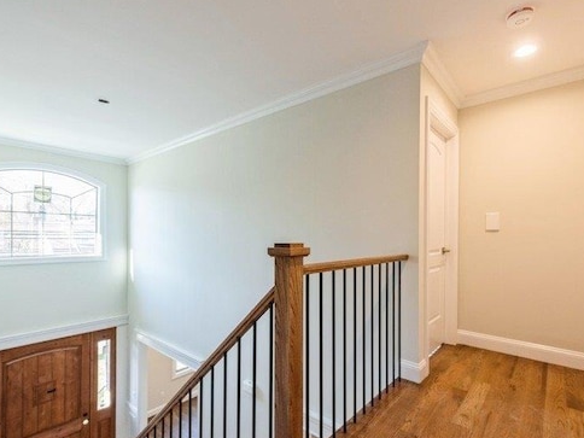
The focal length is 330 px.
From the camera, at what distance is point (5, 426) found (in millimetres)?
4298

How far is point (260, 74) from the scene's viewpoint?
2697 mm

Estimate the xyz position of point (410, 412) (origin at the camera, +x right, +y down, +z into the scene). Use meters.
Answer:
(0.69, 1.12, 1.85)

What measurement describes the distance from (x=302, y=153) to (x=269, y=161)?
0.42 meters

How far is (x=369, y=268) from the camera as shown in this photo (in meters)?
2.43

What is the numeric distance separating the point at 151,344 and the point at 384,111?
177 inches

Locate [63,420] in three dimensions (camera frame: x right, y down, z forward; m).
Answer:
(-3.40, 3.01, 4.76)

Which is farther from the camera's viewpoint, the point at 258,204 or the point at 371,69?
the point at 258,204

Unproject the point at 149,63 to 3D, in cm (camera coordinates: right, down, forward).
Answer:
(-109, -118, 254)

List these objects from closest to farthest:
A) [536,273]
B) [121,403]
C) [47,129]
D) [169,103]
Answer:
[536,273] < [169,103] < [47,129] < [121,403]

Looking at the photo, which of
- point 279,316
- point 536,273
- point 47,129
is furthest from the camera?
point 47,129

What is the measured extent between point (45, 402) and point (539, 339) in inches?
243

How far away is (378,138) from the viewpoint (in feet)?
8.15

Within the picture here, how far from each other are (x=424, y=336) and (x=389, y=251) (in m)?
0.64

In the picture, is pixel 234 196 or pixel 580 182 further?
pixel 234 196

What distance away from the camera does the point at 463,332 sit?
296 cm

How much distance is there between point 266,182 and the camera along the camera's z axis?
3307mm

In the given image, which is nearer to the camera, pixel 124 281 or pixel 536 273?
pixel 536 273

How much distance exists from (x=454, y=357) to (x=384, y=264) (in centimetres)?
115

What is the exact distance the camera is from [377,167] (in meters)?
2.48

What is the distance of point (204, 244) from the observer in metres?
4.00

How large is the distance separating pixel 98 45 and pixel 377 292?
2.62 meters

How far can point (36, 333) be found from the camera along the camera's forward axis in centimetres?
454
